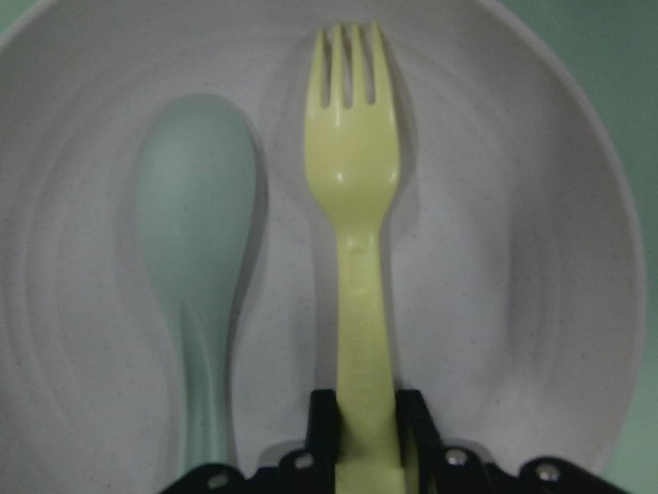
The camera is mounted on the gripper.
**I'm trying to figure out if point [64, 254] or point [436, 446] is closer to the camera. Which?**
point [436, 446]

**Can you tell how far point [19, 306] is from the camera?**
5.9 inches

**What's the 3D distance point [284, 260] to point [436, 446]?**
2.7 inches

